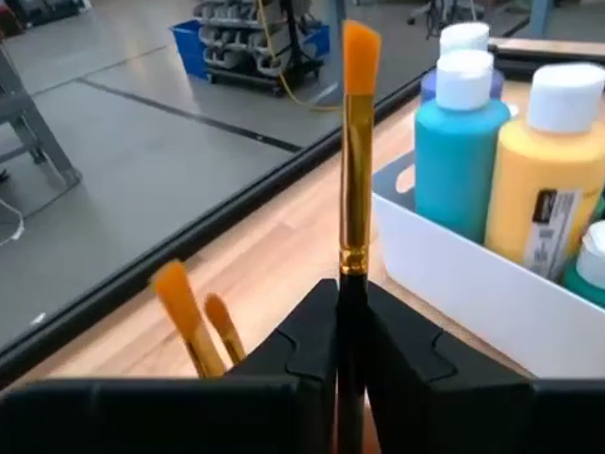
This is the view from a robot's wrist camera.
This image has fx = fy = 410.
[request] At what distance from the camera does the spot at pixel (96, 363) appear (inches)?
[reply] roughly 11.9 inches
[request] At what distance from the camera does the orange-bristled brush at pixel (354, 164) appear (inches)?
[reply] roughly 3.4 inches
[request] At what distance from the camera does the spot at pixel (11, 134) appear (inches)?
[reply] roughly 104.0 inches
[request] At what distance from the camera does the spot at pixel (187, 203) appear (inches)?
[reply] roughly 81.1 inches
